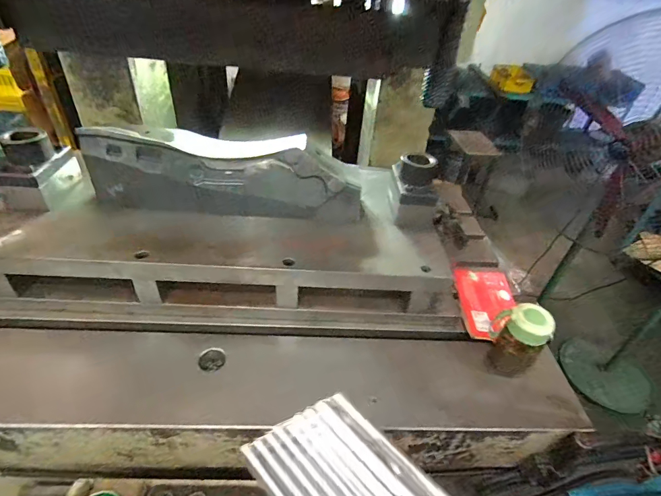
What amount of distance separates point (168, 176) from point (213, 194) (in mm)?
88

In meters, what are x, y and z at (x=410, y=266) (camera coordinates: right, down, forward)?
(0.148, 0.033, 0.685)

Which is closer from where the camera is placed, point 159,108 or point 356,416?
point 356,416

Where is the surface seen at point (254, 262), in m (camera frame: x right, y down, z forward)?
(-0.134, 0.025, 0.666)

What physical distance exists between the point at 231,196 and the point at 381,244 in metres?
0.302

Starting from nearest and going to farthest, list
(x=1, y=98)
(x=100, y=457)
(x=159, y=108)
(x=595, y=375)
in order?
(x=100, y=457) < (x=159, y=108) < (x=1, y=98) < (x=595, y=375)

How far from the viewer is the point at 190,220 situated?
2.342ft

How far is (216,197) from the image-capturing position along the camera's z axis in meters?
0.728

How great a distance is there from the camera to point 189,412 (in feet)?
1.990

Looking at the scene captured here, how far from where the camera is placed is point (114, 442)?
59.1 centimetres

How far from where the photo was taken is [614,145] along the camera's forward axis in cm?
141.2

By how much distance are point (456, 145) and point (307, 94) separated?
5.356 ft

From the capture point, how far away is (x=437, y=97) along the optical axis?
0.670m

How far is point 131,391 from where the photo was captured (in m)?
0.608

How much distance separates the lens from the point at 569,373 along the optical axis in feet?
6.965

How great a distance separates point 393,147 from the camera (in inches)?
44.79

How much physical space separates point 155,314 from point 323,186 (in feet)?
1.265

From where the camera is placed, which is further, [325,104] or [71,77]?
[325,104]

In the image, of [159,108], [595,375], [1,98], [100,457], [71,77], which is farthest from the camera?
[595,375]

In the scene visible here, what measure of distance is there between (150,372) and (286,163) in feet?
1.420

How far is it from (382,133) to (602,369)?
193.5cm

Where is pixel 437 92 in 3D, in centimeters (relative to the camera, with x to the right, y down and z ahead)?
(19.3, -27.9, 67.0)
